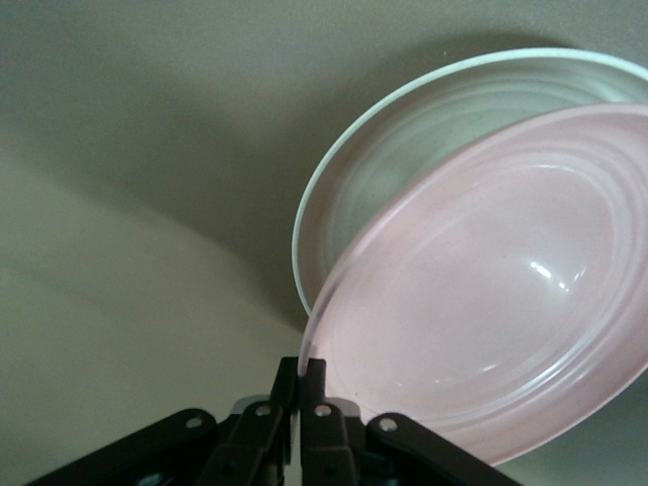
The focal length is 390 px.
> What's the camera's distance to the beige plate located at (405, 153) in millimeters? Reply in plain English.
Maybe 183 millimetres.
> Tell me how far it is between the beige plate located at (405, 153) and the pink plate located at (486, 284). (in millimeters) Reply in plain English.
Straight line: 70 millimetres.
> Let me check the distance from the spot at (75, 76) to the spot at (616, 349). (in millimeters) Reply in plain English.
Somewhere around 294 millimetres.
